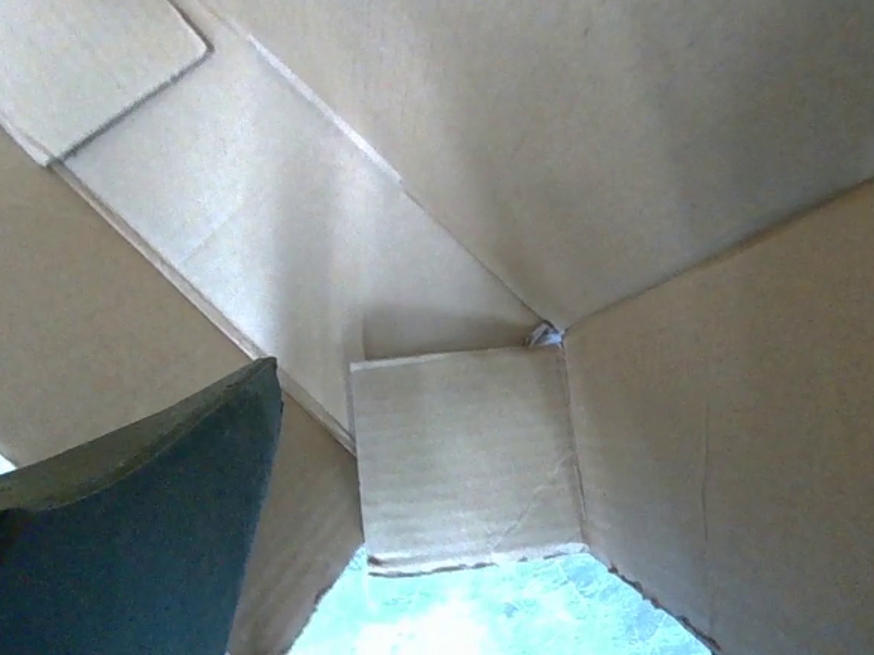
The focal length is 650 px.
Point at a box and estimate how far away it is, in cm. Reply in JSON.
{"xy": [81, 274], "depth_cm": 18.0}
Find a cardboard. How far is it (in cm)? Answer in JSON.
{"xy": [464, 434], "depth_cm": 19.2}
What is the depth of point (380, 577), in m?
0.192
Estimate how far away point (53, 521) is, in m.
0.068
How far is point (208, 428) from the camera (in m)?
0.108
